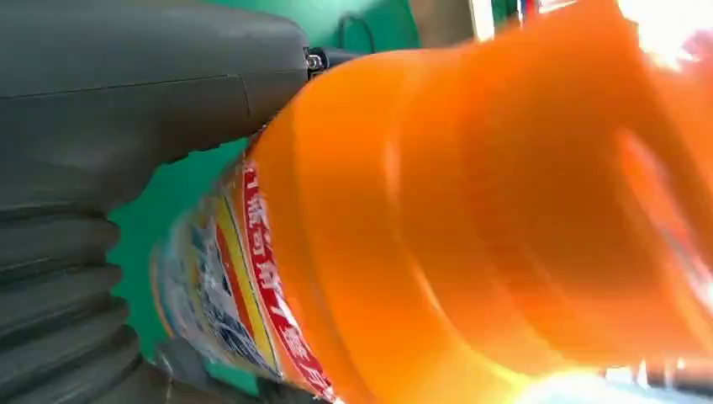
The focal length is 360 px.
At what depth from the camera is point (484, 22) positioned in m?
0.600

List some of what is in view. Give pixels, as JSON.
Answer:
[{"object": "bottle", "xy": [471, 236]}]
